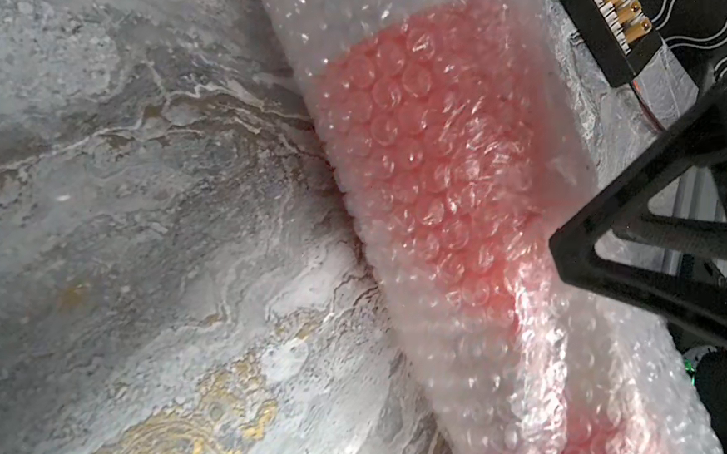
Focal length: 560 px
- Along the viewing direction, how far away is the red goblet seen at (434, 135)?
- That's 0.176 m.
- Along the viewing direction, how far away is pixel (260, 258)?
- That's 0.210 m.
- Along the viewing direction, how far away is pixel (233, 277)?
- That's 0.204 m.
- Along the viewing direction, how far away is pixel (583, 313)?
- That's 0.171 m.
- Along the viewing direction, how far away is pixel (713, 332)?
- That's 0.138 m.
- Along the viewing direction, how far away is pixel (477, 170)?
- That's 0.173 m.
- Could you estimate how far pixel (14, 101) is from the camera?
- Roughly 0.188 m from the viewpoint.
